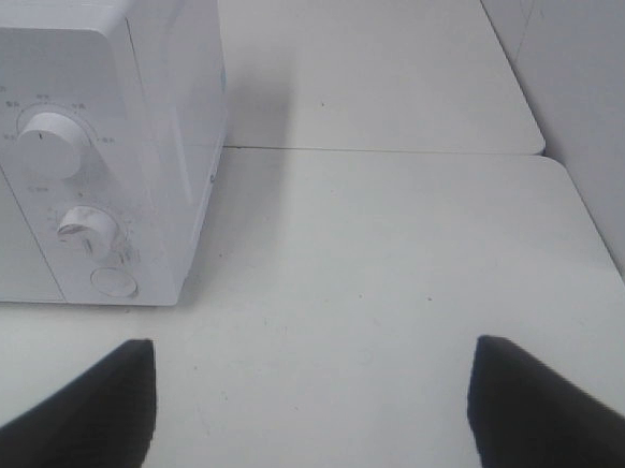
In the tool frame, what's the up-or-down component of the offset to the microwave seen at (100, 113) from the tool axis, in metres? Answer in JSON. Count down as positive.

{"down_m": -0.027}

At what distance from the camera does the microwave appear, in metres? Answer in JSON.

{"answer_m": 0.318}

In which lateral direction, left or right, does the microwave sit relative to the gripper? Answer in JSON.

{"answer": "left"}

